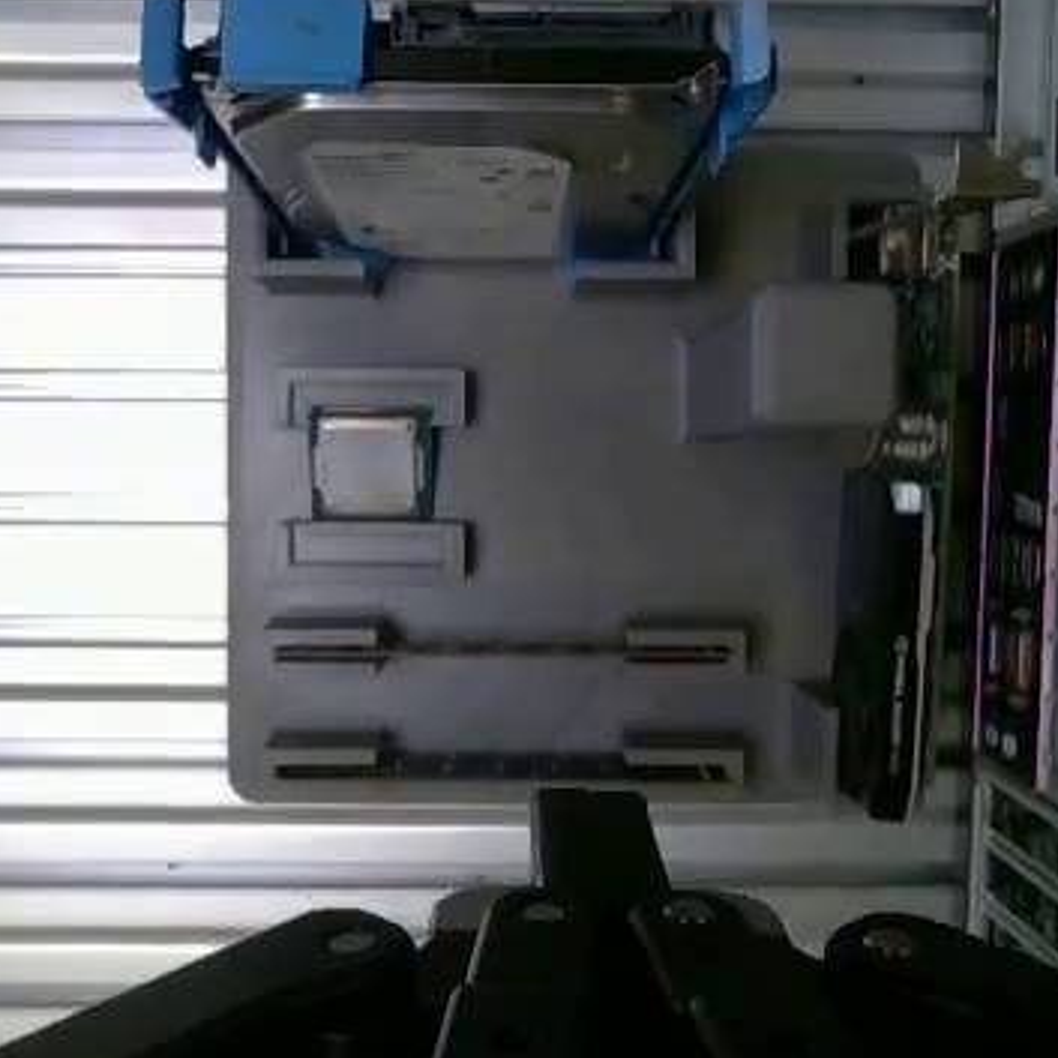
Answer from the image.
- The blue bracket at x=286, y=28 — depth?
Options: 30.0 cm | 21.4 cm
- 21.4 cm
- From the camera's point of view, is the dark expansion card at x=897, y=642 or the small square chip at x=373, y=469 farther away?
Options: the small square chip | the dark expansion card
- the small square chip
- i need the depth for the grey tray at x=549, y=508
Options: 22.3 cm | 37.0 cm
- 37.0 cm
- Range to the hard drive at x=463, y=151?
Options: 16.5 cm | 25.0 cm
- 25.0 cm
